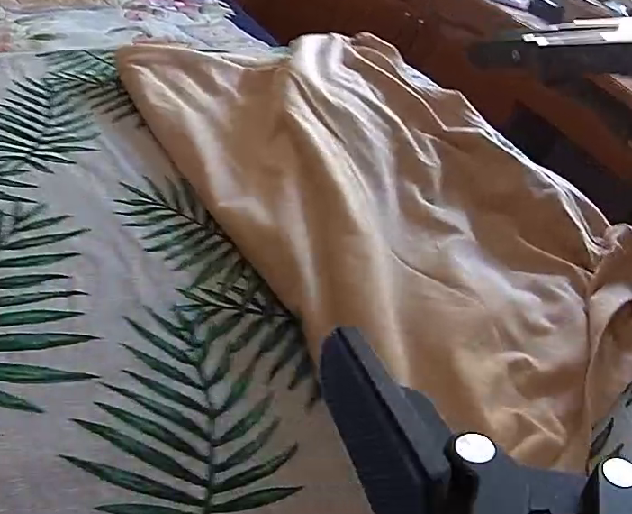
How far apart are the surface at (180, 320) and the surface at (9, 294) in real space, point to point? Answer in a sentence. Answer: The distance separating the surface at (180, 320) and the surface at (9, 294) is roughly 66 mm.
The surface at (62, 426) is how far from the camera? Answer in a sentence. Answer: The distance from the camera to the surface at (62, 426) is 157 mm.
Along the viewing direction, how far away is the surface at (519, 4)? Answer in a sentence. Answer: Relative to the camera, the surface at (519, 4) sits at a depth of 1384 mm.
Estimate the camera's range to the surface at (180, 320). Answer in a sentence. Answer: The image puts the surface at (180, 320) at a depth of 207 mm.
How far into the scene is the surface at (9, 294), counting from the camera? Answer in a sentence. Answer: From the lens, the surface at (9, 294) is about 184 mm away.
From the camera, how far is the surface at (421, 286)? Answer in a sentence. Answer: The distance from the camera to the surface at (421, 286) comes out to 258 mm.
Give the depth of the surface at (261, 404) relative to the camera. Answer in a sentence. Answer: The surface at (261, 404) has a depth from the camera of 194 mm.
